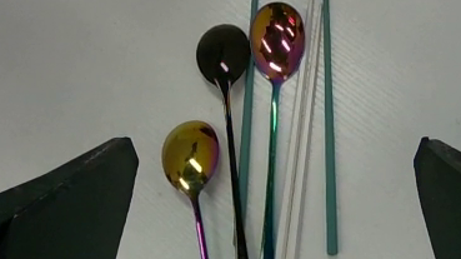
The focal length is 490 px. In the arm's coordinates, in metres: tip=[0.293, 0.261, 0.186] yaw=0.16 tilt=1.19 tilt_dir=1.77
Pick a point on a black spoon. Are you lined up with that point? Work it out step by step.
Black spoon: pixel (224, 50)
Where the gripper would land if it went straight down: (301, 203)
Gap right in the picture: about -0.052 m
Gap up in the picture: about 0.104 m
Picture right, in the arm's axes = (cos(yaw), sin(yaw)) = (cos(0.16), sin(0.16)) = (0.987, 0.159)
Picture up, in the arm's axes = (-sin(yaw), cos(yaw)) = (-0.159, 0.987)
Move = gap right * picture right + gap up * picture up = -0.052 * (0.987, 0.159) + 0.104 * (-0.159, 0.987) = (-0.068, 0.094) m
New position = tip + move = (0.293, 0.261) + (-0.068, 0.094) = (0.225, 0.355) m
Length of the move = sqrt((-0.068)^2 + 0.094^2) = 0.116 m
Lined up (within 0.02 m)? 0.116 >= 0.02, so no
